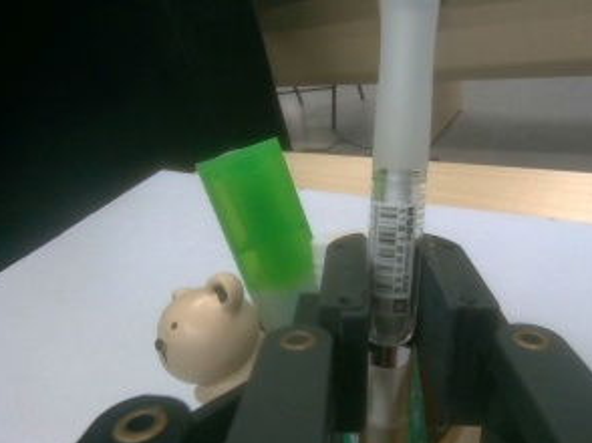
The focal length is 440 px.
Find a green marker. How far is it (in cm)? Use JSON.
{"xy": [246, 180], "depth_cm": 12.0}
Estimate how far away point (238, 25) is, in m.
1.06
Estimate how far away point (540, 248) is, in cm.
25.1
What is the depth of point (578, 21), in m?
1.19
